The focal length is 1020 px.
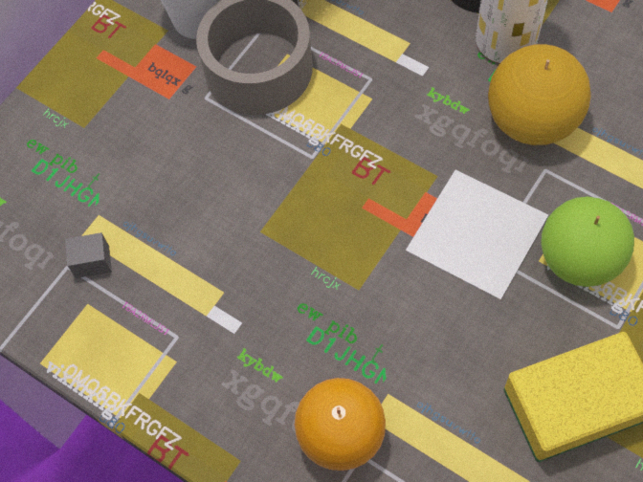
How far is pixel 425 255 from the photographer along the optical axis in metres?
0.804

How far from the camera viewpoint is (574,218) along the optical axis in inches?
29.45

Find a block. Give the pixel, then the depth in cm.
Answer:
(88, 255), 79.3 cm

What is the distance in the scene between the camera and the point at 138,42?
0.908 metres

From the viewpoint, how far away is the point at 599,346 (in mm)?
730

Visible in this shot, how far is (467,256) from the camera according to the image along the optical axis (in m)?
0.802

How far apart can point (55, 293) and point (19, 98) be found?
19.2cm

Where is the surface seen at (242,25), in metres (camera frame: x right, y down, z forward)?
(-0.069, -0.189, 0.891)

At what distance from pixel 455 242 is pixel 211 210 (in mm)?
200

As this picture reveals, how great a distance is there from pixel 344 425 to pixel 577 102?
0.312m

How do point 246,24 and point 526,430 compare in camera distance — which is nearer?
point 526,430

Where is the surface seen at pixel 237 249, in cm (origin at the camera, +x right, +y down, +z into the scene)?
(-6.7, 0.7, 81.7)

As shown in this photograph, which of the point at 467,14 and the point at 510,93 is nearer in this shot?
the point at 510,93

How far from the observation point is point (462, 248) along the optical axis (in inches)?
31.71

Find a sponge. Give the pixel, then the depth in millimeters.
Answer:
(582,396), 715 millimeters

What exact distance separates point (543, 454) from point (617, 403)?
6.3 cm

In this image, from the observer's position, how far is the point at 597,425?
27.81 inches

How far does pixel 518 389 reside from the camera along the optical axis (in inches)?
28.34

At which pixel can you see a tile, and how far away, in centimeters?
[477, 234], 81.0 centimeters
